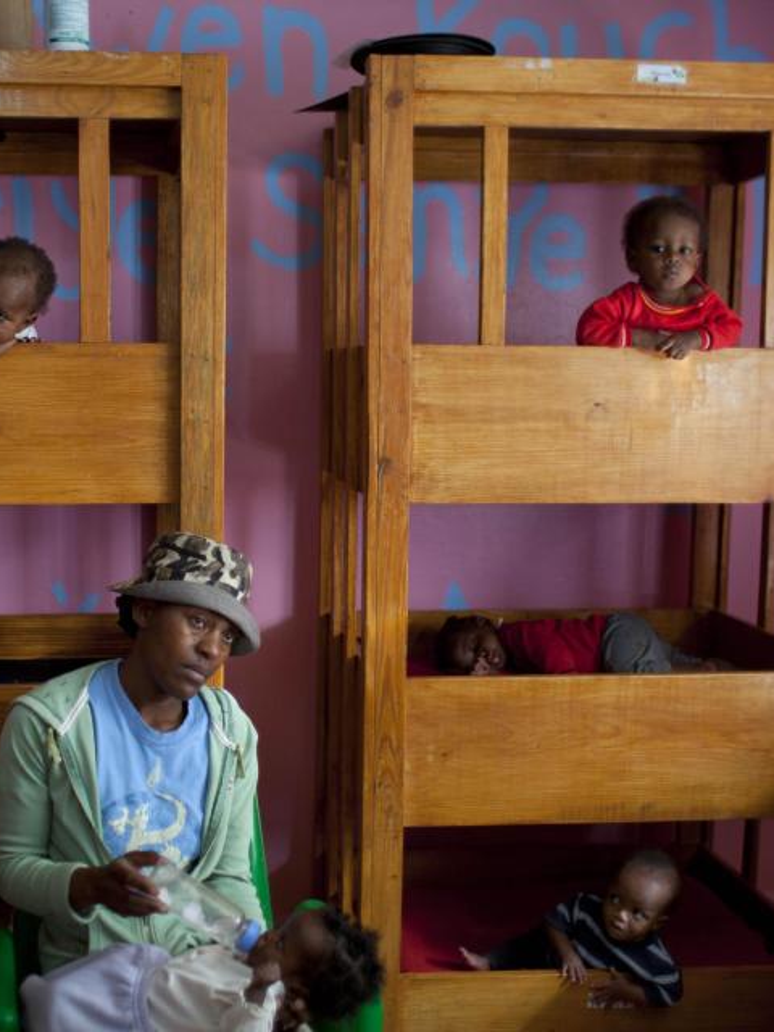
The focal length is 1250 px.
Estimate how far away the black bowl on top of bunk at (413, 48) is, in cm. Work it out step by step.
Edges: (347, 60), (488, 40)
Actual size ~ 27.2 cm
Size in the image = sqrt((488 - 347)**2 + (60 - 40)**2) = 142 px
Depth = focal length * actual size / size in the image = 1250 * 27.2 / 142 = 239.4 cm
